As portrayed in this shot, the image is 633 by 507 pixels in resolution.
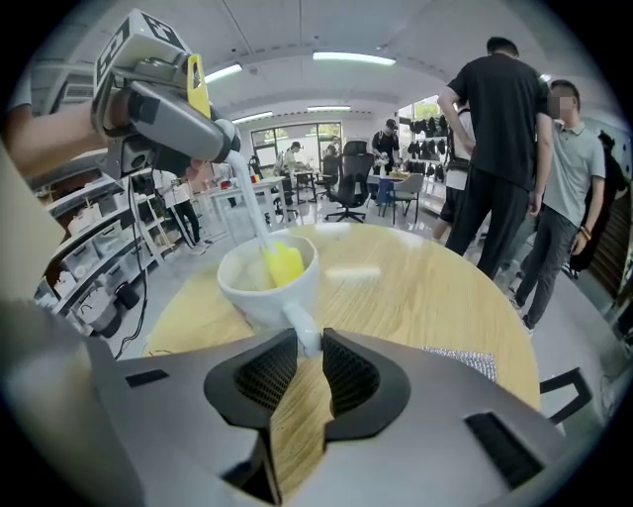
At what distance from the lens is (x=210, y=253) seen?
1.85 meters

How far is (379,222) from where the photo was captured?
2.20 metres

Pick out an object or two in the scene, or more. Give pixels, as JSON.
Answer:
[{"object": "brush", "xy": [284, 264]}, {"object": "white cup", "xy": [265, 284]}]

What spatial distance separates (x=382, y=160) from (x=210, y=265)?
268.1 centimetres

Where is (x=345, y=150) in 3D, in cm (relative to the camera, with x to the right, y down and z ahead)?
(35.1, -123.2, 153.9)

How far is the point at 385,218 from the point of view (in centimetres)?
233.1

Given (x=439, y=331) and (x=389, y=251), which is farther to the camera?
(x=389, y=251)

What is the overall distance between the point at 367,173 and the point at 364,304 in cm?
201.1

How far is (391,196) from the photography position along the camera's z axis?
7.050ft

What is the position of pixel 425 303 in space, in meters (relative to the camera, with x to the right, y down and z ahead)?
(0.152, 0.067, 0.175)

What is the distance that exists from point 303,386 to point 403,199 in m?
2.54

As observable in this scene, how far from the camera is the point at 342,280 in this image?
0.23 metres

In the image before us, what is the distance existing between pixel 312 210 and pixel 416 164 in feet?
7.69

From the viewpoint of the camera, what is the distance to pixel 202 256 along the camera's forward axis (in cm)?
178.1

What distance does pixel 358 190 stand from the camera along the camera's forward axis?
1.83 meters

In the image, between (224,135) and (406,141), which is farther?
(406,141)

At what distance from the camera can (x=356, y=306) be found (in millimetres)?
191

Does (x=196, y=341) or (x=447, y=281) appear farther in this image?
(x=447, y=281)
